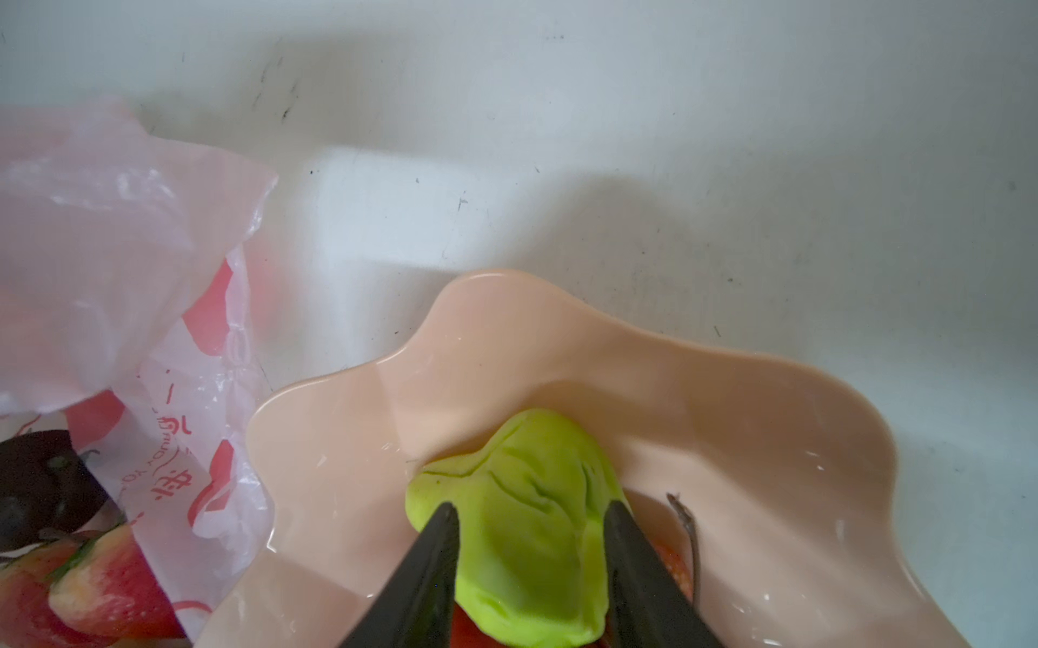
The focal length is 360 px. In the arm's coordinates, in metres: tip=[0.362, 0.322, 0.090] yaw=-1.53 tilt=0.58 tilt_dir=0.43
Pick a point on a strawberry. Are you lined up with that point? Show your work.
Strawberry: at (110, 599)
Spot straight below the gripper: (535, 504)
Gap right in the picture ≈ -0.229 m
Gap up in the picture ≈ -0.077 m
Picture right, in the arm's axes = (cos(yaw), sin(yaw)) = (cos(-1.53), sin(-1.53)) = (0.041, -0.999)
Picture up, in the arm's axes = (-sin(yaw), cos(yaw)) = (0.999, 0.041)
Move = gap right * picture right + gap up * picture up = -0.229 * (0.041, -0.999) + (-0.077) * (0.999, 0.041) = (-0.086, 0.226) m
Target = tip + move = (0.362, 0.322) + (-0.086, 0.226) = (0.276, 0.548) m
Length of the move = sqrt((-0.086)^2 + 0.226^2) = 0.242 m
Lined up (within 0.02 m)? 0.242 >= 0.02, so no
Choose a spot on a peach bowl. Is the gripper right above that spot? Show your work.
Peach bowl: at (337, 433)
Spot straight below the gripper: (535, 504)
Gap right in the picture ≈ -0.088 m
Gap up in the picture ≈ 0.010 m
Picture right, in the arm's axes = (cos(yaw), sin(yaw)) = (cos(-1.53), sin(-1.53)) = (0.041, -0.999)
Picture up, in the arm's axes = (-sin(yaw), cos(yaw)) = (0.999, 0.041)
Move = gap right * picture right + gap up * picture up = -0.088 * (0.041, -0.999) + 0.010 * (0.999, 0.041) = (0.006, 0.088) m
Target = tip + move = (0.362, 0.322) + (0.006, 0.088) = (0.368, 0.410) m
Length of the move = sqrt(0.006^2 + 0.088^2) = 0.088 m
Lined up (within 0.02 m)? 0.088 >= 0.02, so no
